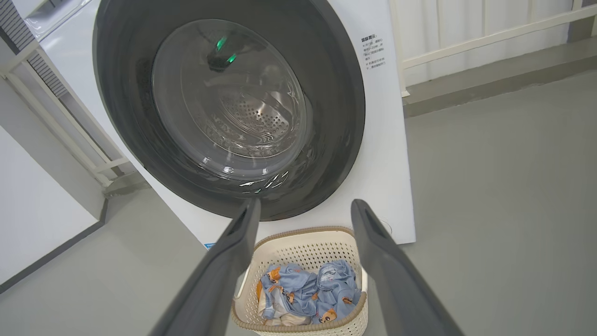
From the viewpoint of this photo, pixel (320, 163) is sixteen inches away.
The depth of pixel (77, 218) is fifty-two inches.
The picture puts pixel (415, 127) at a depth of forty inches.
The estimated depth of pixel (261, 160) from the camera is twenty inches.
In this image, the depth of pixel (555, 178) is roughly twenty-three inches.
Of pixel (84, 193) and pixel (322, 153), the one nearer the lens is pixel (322, 153).
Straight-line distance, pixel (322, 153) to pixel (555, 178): twenty-six inches.
